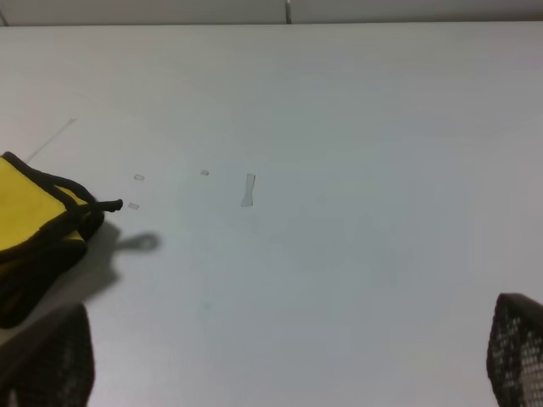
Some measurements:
camera-to-towel at (x=30, y=224) distance ... 37.9 cm
the spot at (x=96, y=187) camera range ... 49.2 cm
the spot at (x=326, y=394) z distance from camera ... 34.9 cm
proximity winner the spot at (x=260, y=36) vs the spot at (x=120, y=203) ... the spot at (x=120, y=203)
sensor-to-spot at (x=361, y=137) distance ... 50.8 cm
